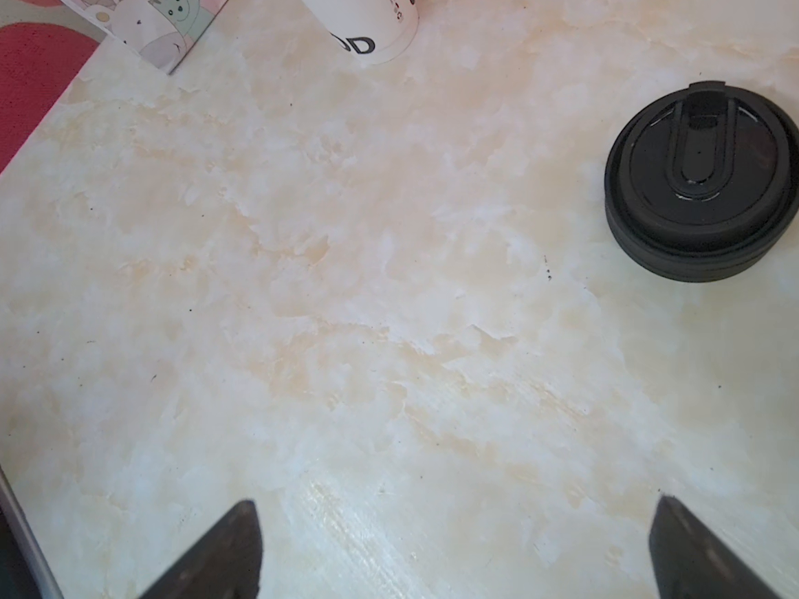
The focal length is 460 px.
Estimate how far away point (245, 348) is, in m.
0.318
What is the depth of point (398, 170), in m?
0.322
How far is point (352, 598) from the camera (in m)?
0.252
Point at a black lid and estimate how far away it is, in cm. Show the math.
Location: (705, 175)
Endpoints: (632, 119), (774, 241)
Apparent size = sqrt((774 - 632)^2 + (241 - 119)^2) = 187 px
True size: about 8.7 cm
Distance from the camera = focal length * true size / apparent size = 460 * 8.7 / 187 = 21.4 cm
